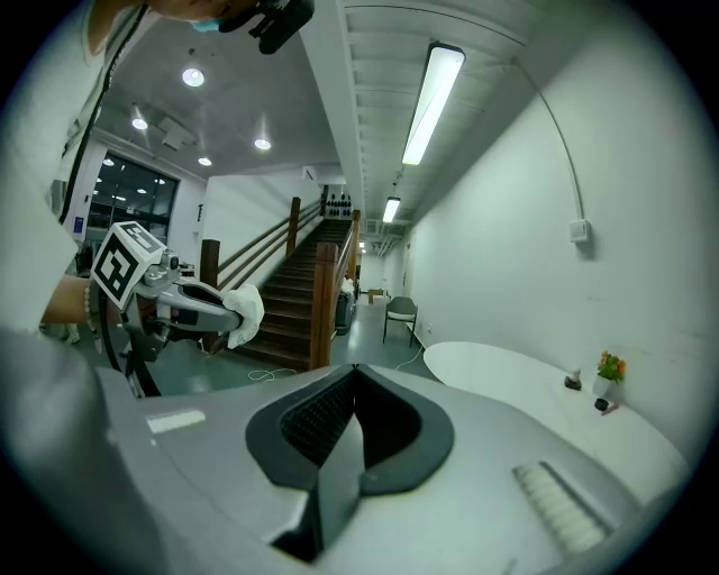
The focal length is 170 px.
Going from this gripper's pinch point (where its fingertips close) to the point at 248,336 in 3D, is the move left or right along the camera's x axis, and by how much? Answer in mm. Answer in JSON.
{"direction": "left", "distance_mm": 148}

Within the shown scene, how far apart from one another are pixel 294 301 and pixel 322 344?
0.94 m

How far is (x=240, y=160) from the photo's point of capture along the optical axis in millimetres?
4104

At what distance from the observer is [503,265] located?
895mm

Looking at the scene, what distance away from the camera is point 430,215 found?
2326 mm

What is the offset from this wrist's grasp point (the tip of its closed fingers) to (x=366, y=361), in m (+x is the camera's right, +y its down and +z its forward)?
(0.104, 0.857, 1.781)

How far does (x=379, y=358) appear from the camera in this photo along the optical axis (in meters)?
1.95

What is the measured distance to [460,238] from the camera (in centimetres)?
149.3

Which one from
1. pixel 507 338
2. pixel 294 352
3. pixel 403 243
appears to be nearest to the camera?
pixel 507 338

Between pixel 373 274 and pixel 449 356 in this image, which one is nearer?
pixel 449 356

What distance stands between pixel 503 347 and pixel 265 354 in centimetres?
204.7

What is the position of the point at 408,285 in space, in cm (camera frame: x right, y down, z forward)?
(102.1, 4.7, 339.7)

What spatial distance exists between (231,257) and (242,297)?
2170mm

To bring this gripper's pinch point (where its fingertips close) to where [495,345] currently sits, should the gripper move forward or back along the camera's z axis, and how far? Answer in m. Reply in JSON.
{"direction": "forward", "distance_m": 0.778}

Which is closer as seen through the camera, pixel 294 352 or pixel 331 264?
pixel 331 264

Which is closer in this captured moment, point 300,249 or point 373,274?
point 300,249

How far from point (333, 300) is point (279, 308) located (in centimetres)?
110.6

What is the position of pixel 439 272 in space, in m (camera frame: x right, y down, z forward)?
(0.982, -0.135, 1.935)

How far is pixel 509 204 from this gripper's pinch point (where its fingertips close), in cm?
133.2

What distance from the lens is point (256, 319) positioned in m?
0.21

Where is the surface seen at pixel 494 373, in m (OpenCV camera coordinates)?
(0.507, 0.335, 0.489)

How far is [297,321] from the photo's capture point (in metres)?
1.92

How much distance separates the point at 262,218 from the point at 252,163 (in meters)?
3.97

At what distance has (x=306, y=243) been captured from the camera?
3728 millimetres

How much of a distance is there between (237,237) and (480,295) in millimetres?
2675

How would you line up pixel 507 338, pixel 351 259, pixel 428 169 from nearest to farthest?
pixel 507 338 → pixel 428 169 → pixel 351 259

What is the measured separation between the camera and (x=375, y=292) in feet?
15.89
